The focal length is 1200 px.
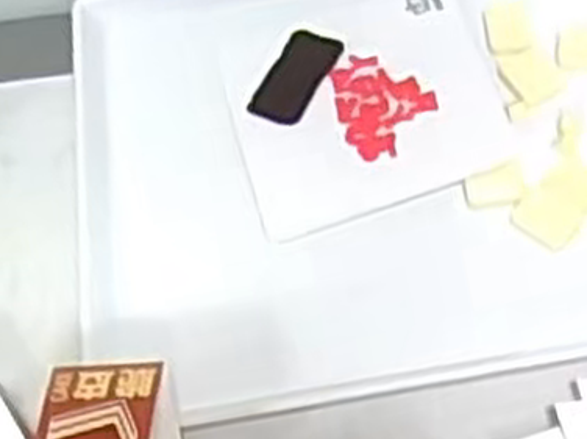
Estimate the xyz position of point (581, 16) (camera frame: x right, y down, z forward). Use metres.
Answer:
(0.190, -0.134, 0.785)

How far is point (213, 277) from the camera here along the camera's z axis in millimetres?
733

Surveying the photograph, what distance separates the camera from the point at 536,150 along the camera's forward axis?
74.0 centimetres

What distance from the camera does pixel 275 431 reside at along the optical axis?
0.68 m

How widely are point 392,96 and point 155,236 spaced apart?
0.580 feet

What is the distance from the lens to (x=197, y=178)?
76.9 centimetres

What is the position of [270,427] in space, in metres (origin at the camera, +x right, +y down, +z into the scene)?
(-0.013, 0.117, 0.678)

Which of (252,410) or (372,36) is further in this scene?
(372,36)

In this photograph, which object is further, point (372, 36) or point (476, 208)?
point (372, 36)

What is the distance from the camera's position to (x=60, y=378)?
0.65 metres

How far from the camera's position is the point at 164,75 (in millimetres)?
814

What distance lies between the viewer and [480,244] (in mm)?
724

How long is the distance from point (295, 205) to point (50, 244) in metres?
0.16

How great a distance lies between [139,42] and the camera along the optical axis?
0.83 meters

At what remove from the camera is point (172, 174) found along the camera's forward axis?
30.37 inches

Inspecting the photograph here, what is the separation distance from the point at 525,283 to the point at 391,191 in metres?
0.10

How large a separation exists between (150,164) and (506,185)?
0.23 m

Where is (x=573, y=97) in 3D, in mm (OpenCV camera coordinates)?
(178, -78, 754)

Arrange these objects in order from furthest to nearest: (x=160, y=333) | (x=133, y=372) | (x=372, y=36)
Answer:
(x=372, y=36), (x=160, y=333), (x=133, y=372)

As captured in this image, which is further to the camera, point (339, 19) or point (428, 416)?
point (339, 19)

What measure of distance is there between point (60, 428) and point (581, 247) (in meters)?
0.32

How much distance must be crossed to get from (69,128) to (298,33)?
0.544 ft

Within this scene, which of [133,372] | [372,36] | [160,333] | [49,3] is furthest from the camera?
[49,3]
